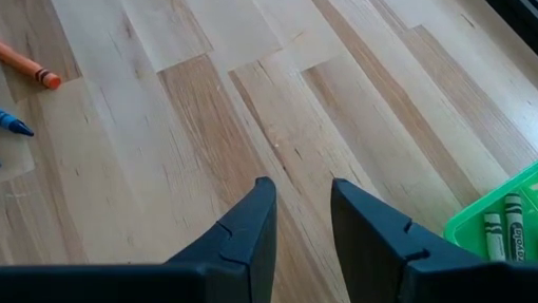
- If the gripper sweeps from the far left of the camera view to the far right, does it pass the thin grey paper-wrapped crayon @ 492,218 after or before passing its current position?
- after
- Which side of the thin grey paper-wrapped crayon @ 492,218 do I nudge, left or right, so it ends up closer to the middle of the image?
- right
